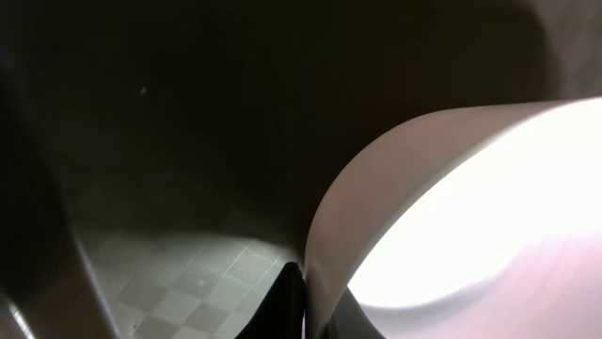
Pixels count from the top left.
Q: Check: the white bowl @ (x=470, y=217) nearer than 18 cm to camera?
A. No
B. Yes
A: B
Q: Guess how far the dark brown tray @ (x=45, y=268) is from the lens.
A. 2.0 cm
B. 8.7 cm
C. 4.1 cm
A: B
Q: Distance of the surface at (x=263, y=241) from camera < 5 cm?
A. Yes
B. No
A: B
Q: Tell me the distance from the camera to the surface at (x=412, y=319).
A. 22.4 cm
B. 7.5 cm
C. 4.4 cm
D. 13.0 cm
A: D
Q: How much distance separates the camera from the surface at (x=124, y=152)?
A. 4.2 cm
B. 8.0 cm
A: B
Q: Given the surface at (x=434, y=115) and the surface at (x=191, y=49), return the one closer to the camera.
A. the surface at (x=191, y=49)
B. the surface at (x=434, y=115)
A: A
Q: What's the distance to the surface at (x=245, y=100) from the camera position?
A. 8.4 cm
B. 12.4 cm
A: A
Q: Straight-line distance, the white bowl @ (x=470, y=217) to the surface at (x=48, y=317)?
A. 14.9 cm
B. 66.4 cm
C. 31.4 cm
D. 140.3 cm
A: A
